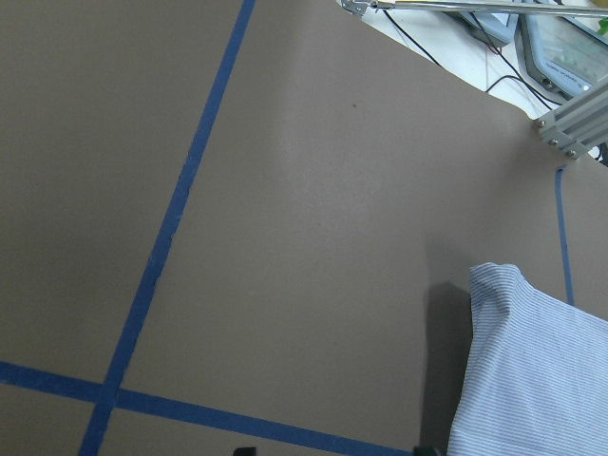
Q1. What's the camera's distance to pixel x=19, y=290? Report lengths in millimeters.
A1. 240 millimeters

Q2. Say the depth of pixel x=22, y=263. Report lengths in millimeters.
A2. 245 millimeters

Q3. From the camera, how far is pixel x=184, y=245? Report lengths in millimeters.
A3. 290 millimeters

Q4. In this image, is pixel x=371, y=74 over 200 millimeters away from the camera?
A4. Yes

